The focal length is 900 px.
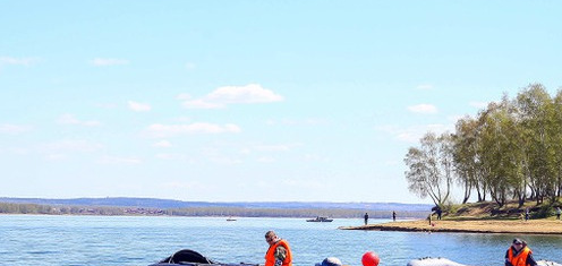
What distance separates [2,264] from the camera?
43026 mm

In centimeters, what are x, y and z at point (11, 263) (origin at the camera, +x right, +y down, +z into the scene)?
(-1263, 618, 4369)

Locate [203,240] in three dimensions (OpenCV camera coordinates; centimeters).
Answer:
(-665, 931, 7820)

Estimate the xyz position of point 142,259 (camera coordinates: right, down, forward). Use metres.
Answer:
(-7.21, 6.65, 47.67)

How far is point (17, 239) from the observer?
71.7 m

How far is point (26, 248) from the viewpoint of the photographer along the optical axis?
189 feet

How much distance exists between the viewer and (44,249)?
56.7 meters

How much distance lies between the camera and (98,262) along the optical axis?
149 feet

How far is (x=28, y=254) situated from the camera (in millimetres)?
51231

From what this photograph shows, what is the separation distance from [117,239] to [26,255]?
26.6 m

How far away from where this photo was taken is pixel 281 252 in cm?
2461

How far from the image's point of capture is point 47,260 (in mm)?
45736

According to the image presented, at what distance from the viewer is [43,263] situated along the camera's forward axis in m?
44.0
